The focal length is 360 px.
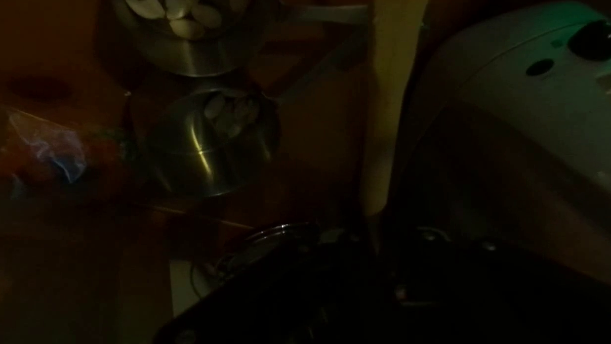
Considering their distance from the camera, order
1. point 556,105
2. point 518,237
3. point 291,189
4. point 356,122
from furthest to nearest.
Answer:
1. point 291,189
2. point 356,122
3. point 518,237
4. point 556,105

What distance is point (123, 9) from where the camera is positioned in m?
0.17

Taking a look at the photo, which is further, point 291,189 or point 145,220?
point 291,189

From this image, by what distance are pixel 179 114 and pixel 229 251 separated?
23.4cm

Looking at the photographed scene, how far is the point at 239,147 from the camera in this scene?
0.25 metres

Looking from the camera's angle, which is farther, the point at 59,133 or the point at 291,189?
the point at 291,189

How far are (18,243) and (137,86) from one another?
5.07 inches

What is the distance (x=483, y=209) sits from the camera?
258 millimetres

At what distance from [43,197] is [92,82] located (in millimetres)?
87

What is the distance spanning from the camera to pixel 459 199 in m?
0.27

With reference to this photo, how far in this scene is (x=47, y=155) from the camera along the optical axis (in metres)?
0.22

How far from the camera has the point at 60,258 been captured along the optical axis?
248mm

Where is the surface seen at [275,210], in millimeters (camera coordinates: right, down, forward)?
(-31, 41, 384)

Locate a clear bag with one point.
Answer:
(52, 148)

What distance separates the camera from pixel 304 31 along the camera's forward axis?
0.725 ft

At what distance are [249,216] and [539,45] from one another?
0.28 metres

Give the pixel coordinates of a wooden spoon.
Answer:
(392,88)

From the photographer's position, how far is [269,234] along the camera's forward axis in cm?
40.2

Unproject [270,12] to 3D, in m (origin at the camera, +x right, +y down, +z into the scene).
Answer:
(-0.018, -0.082, 0.188)
